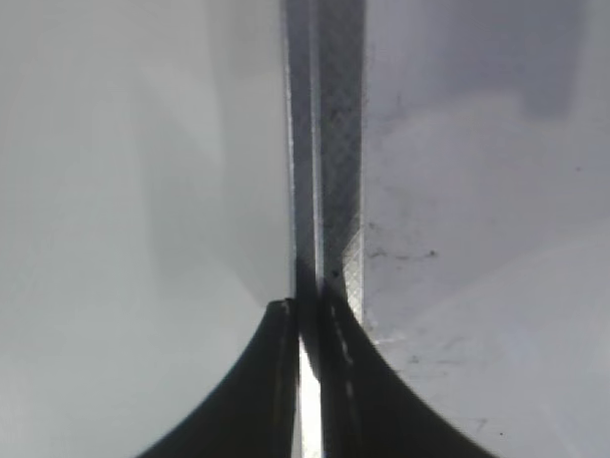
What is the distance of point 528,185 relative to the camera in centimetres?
11.4

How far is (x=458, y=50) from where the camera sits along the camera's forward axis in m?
0.10

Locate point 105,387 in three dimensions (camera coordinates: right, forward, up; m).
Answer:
(-0.053, 0.133, -0.042)

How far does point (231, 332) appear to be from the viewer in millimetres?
128

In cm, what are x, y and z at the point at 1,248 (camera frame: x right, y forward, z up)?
(-7.2, 11.7, -0.4)

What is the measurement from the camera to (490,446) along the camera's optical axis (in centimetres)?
14.2

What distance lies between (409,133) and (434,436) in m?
0.06

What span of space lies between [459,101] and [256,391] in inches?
2.80

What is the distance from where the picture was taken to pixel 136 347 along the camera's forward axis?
0.13 meters

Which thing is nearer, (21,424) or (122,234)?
(122,234)

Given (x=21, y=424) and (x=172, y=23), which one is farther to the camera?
(x=21, y=424)

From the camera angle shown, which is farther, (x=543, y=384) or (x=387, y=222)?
(x=543, y=384)

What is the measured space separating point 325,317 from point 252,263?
0.96 inches

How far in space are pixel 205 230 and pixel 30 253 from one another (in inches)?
1.66

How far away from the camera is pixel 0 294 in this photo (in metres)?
0.12

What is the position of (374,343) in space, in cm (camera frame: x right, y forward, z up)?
(1.7, 12.7, -2.9)

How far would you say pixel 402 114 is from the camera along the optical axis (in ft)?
0.34

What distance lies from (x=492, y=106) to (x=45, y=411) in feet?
0.45

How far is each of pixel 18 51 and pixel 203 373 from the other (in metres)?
0.09

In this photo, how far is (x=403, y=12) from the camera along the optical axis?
97 mm

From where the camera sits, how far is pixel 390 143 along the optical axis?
10.7 centimetres
